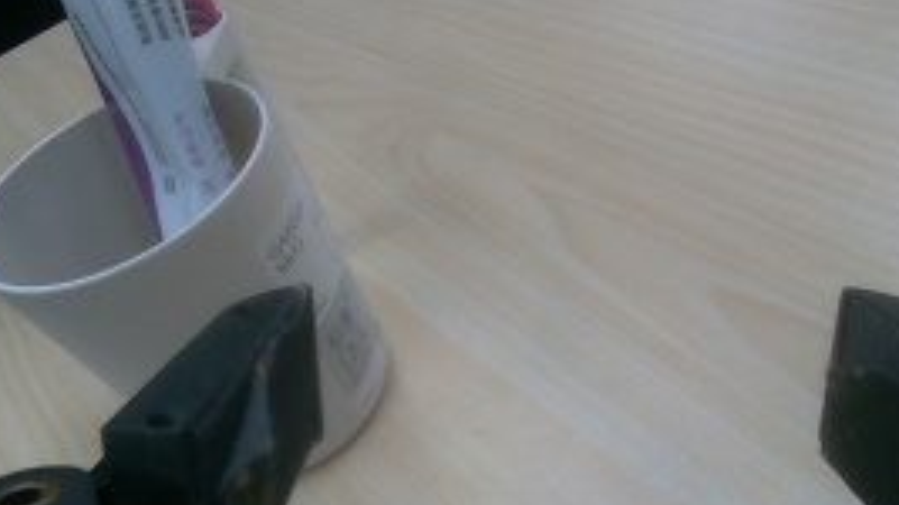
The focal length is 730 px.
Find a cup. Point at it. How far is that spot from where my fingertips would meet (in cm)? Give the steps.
Where the fingertips would meet: at (561, 321), depth: about 11.2 cm
Cup: at (119, 287), depth: about 15.7 cm
Forward = object depth - fingertip depth = 15.7 - 11.2 = 4.5 cm
Right of the fingertips: about -9.2 cm
Down from the fingertips: about -0.5 cm
Total distance = sqrt(forward^2 + right^2 + down^2) = sqrt(4.5^2 + (-9.2)^2 + (-0.5)^2) = 10.3 cm
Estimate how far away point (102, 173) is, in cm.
20.4
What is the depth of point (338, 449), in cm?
22.5
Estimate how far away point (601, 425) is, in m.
0.211
